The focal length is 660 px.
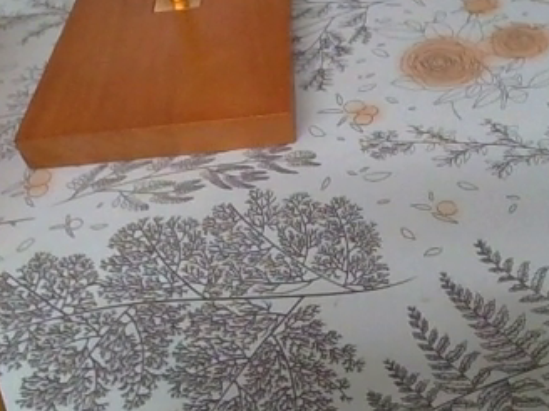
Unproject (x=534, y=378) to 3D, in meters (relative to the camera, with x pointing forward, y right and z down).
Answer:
(0.200, 0.080, 0.053)

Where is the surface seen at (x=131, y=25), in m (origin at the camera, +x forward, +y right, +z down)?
(0.335, -0.073, -0.093)

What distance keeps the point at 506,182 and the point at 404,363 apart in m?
0.088

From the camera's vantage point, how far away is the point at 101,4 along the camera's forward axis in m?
0.355

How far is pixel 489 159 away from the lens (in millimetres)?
262

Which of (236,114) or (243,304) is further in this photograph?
(236,114)

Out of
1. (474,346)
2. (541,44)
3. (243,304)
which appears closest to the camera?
(474,346)

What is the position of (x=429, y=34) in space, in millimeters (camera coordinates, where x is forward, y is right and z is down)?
(324, 79, -88)

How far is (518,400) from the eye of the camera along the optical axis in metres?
0.196

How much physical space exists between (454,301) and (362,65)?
5.43 inches

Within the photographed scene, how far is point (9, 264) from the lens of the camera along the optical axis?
0.264 meters

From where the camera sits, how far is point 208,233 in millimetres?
259

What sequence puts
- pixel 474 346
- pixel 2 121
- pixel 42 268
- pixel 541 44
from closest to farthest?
pixel 474 346, pixel 42 268, pixel 541 44, pixel 2 121

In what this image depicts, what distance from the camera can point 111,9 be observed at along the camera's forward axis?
350mm

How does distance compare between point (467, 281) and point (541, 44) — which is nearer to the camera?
point (467, 281)

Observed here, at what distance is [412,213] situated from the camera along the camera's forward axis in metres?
0.250

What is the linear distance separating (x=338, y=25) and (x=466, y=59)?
7.2cm

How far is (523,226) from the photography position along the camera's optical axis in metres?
0.237

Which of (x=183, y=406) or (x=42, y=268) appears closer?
(x=183, y=406)

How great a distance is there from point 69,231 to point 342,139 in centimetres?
11.9

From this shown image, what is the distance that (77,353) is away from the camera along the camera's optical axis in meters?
0.233

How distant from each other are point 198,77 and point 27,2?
17.4 centimetres
